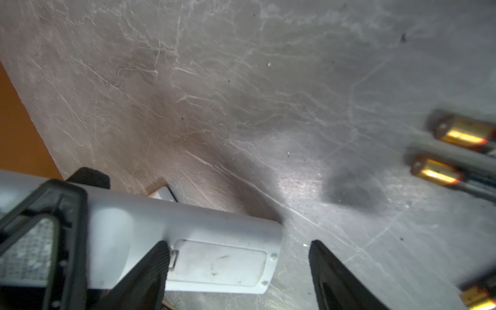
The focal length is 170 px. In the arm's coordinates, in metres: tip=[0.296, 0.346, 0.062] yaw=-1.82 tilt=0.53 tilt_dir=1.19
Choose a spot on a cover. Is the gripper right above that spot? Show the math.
Cover: at (217, 264)
Going straight down, the gripper lands at: (271, 198)
Error right in the picture: about -0.016 m
Error up in the picture: about -0.022 m
Picture right, in the arm's axes = (cos(yaw), sin(yaw)) = (cos(-1.82), sin(-1.82)) = (-0.247, -0.969)
Picture up, in the arm's axes = (-sin(yaw), cos(yaw)) = (0.969, -0.247)
Move = error right * picture right + error up * picture up = -0.016 * (-0.247, -0.969) + (-0.022) * (0.969, -0.247) = (-0.017, 0.021) m
Goal = tip + move = (0.296, 0.346) + (-0.017, 0.021) = (0.279, 0.367) m
Distance to move = sqrt((-0.017)^2 + 0.021^2) = 0.027 m
Lined up (within 0.02 m)? 0.027 >= 0.02, so no
